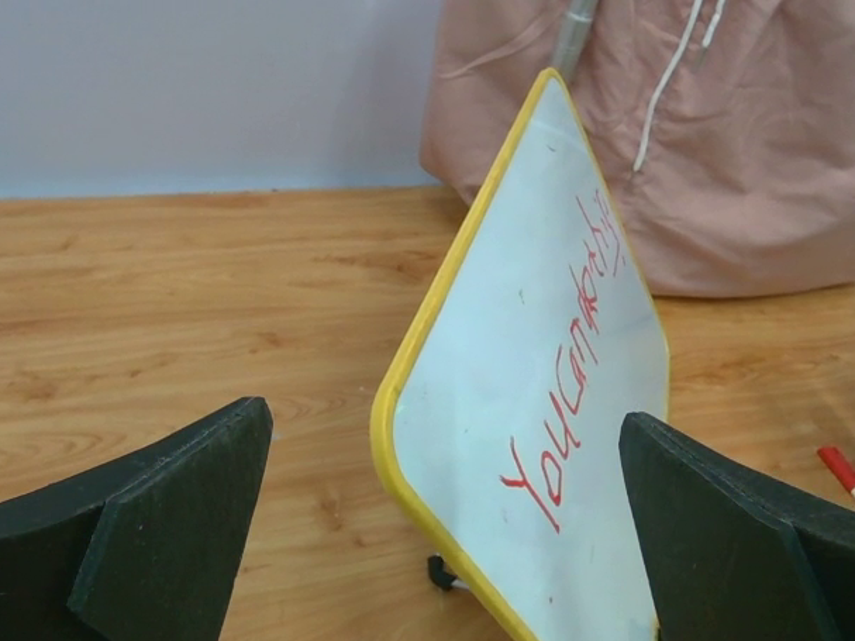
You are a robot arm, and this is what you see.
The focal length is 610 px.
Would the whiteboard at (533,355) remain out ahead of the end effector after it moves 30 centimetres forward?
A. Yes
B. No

B. No

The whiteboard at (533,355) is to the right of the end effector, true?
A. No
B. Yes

B. Yes

